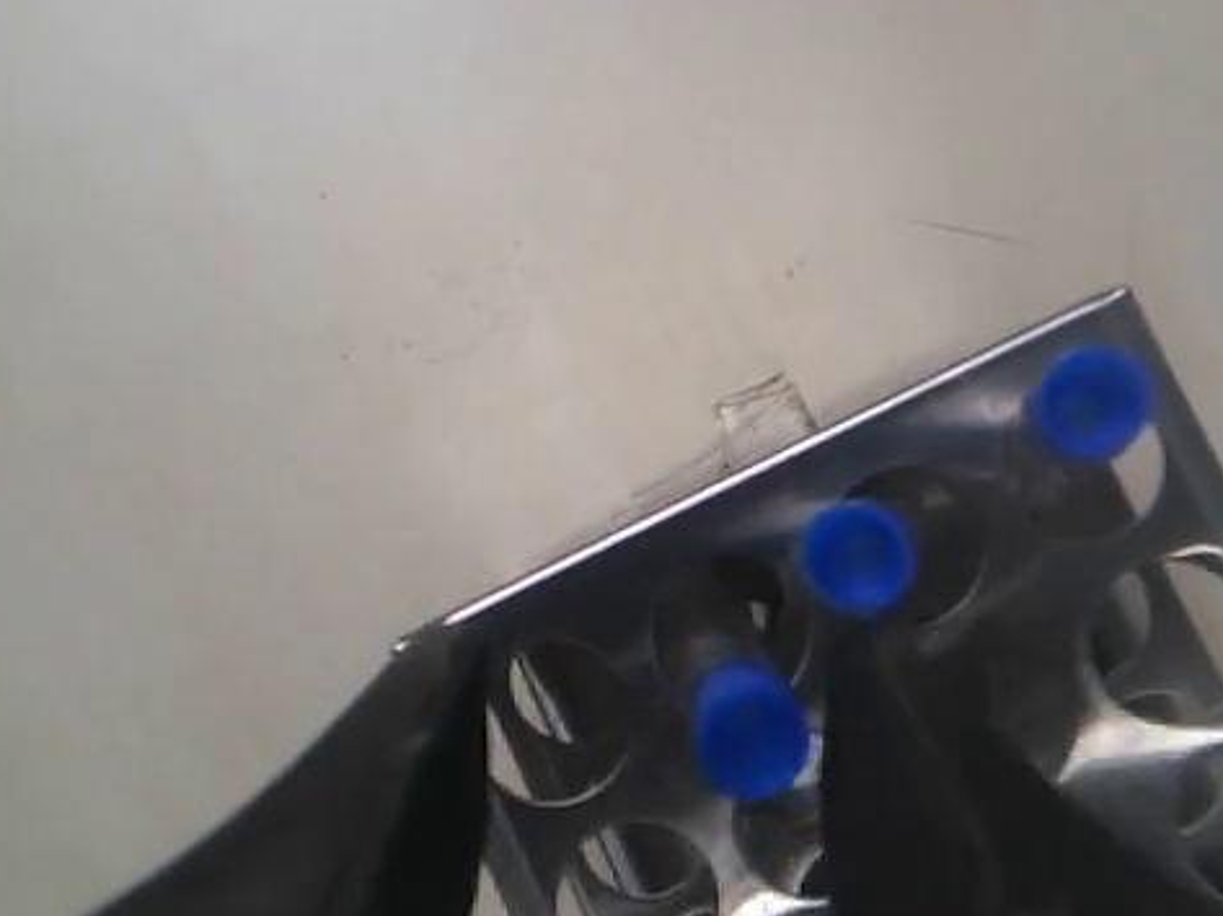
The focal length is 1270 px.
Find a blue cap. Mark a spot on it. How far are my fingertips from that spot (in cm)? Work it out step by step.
Where the fingertips would meet: pixel (660, 713), depth: about 12.0 cm
Blue cap: pixel (1092, 399), depth: about 13.6 cm
Ahead = object depth - fingertip depth = 13.6 - 12.0 = 1.6 cm
Right of the fingertips: about 4.6 cm
Down from the fingertips: about -2.9 cm
Total distance = sqrt(ahead^2 + right^2 + down^2) = sqrt(1.6^2 + 4.6^2 + (-2.9)^2) = 5.7 cm
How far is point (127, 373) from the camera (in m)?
0.258
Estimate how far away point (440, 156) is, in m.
0.261
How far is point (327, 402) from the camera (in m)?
0.257
